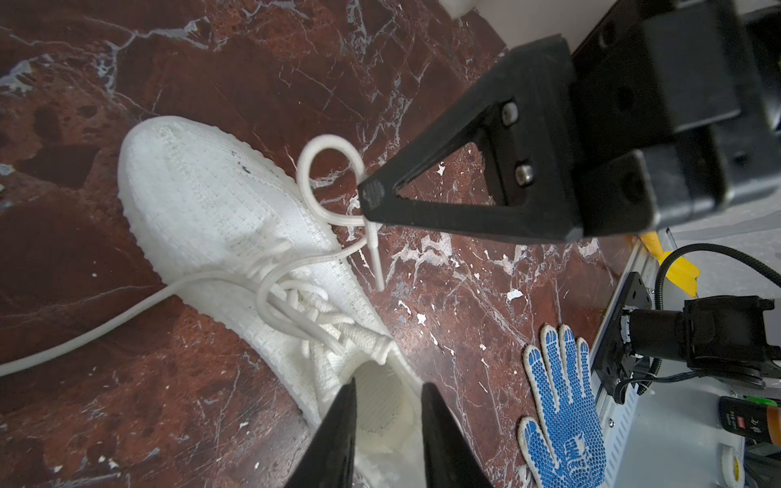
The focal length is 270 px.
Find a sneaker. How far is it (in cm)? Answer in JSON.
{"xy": [223, 224], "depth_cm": 15.8}
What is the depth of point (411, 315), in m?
0.244
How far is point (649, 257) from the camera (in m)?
0.511
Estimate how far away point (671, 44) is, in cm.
6.5
